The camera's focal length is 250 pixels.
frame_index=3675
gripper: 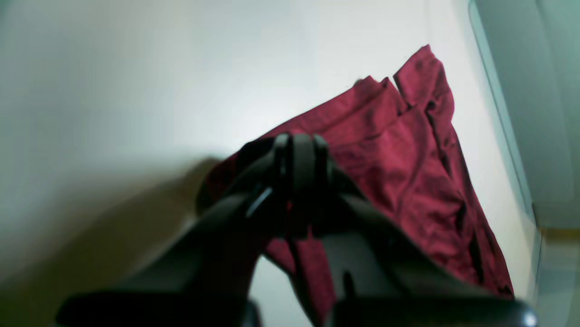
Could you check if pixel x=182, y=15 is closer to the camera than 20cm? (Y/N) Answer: Y.
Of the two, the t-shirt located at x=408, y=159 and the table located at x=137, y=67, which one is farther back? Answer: The t-shirt.
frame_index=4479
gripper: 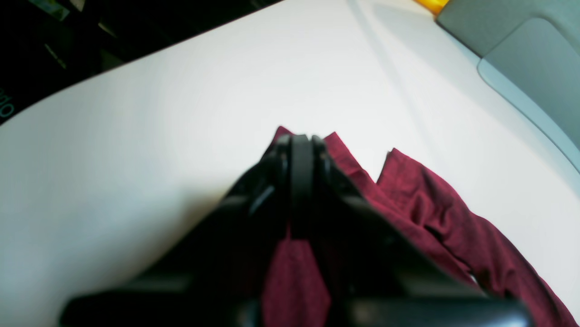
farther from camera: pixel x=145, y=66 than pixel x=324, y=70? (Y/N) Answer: N.
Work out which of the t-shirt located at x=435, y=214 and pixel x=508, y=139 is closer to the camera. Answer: The t-shirt located at x=435, y=214.
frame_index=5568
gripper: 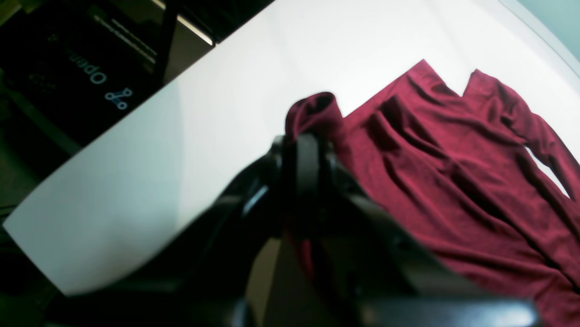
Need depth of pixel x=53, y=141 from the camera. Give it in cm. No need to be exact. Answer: 64cm.
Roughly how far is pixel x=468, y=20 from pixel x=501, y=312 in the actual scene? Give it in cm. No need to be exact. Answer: 53cm.
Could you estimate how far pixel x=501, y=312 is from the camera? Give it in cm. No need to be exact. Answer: 4cm.
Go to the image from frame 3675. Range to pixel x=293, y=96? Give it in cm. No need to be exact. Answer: 19cm.
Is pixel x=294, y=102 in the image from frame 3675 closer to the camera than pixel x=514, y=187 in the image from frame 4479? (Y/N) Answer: Y.
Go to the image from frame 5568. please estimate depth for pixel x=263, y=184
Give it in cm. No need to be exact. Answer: 9cm.
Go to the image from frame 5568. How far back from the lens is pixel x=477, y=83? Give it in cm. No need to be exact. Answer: 36cm.
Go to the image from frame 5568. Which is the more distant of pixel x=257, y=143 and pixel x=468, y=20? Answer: Pixel x=468, y=20.
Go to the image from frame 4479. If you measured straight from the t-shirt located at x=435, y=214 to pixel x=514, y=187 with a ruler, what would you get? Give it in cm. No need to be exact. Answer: 15cm.
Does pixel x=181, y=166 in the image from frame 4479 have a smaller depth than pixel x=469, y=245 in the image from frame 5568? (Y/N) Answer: Y.
